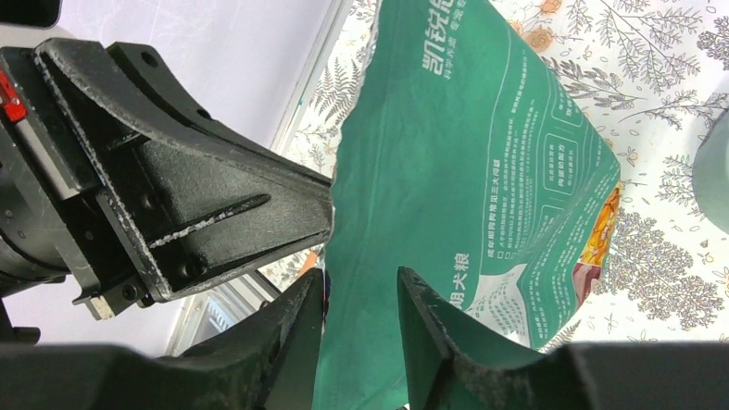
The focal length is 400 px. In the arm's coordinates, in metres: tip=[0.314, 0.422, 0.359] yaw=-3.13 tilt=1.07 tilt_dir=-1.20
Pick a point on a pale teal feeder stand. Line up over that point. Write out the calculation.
Pale teal feeder stand: at (722, 161)
Going straight down, the gripper lands at: (360, 275)
Error right in the image ≈ 0.157 m
Error up in the image ≈ 0.086 m
Image right, in the arm's axes = (cos(yaw), sin(yaw)) = (cos(-3.13), sin(-3.13)) = (-1.000, -0.012)
Image up, in the arm's axes = (-sin(yaw), cos(yaw)) = (0.012, -1.000)
Move = error right · image right + error up · image up = 0.157 · (-1.000, -0.012) + 0.086 · (0.012, -1.000) = (-0.156, -0.088) m
Target = tip + move = (0.314, 0.422) + (-0.156, -0.088) = (0.158, 0.334) m
Distance to move = √((-0.156)² + (-0.088)²) = 0.179 m
Lined up before moving (within 0.02 m)? 0.179 ≥ 0.02, so no
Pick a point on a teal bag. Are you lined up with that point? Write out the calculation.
Teal bag: at (480, 170)
Going straight down, the gripper lands at: (360, 275)
Error right in the image ≈ 0.028 m
Error up in the image ≈ 0.048 m
Image right, in the arm's axes = (cos(yaw), sin(yaw)) = (cos(-3.13), sin(-3.13)) = (-1.000, -0.012)
Image up, in the arm's axes = (-sin(yaw), cos(yaw)) = (0.012, -1.000)
Move = error right · image right + error up · image up = 0.028 · (-1.000, -0.012) + 0.048 · (0.012, -1.000) = (-0.027, -0.048) m
Target = tip + move = (0.314, 0.422) + (-0.027, -0.048) = (0.287, 0.374) m
Distance to move = √((-0.027)² + (-0.048)²) = 0.055 m
Lined up (within 0.02 m)? 0.055 ≥ 0.02, so no
